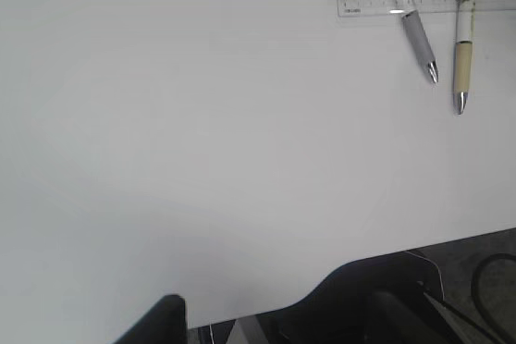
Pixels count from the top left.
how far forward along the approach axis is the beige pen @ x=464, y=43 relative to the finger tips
around 27.3 cm
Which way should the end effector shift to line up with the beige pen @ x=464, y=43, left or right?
right
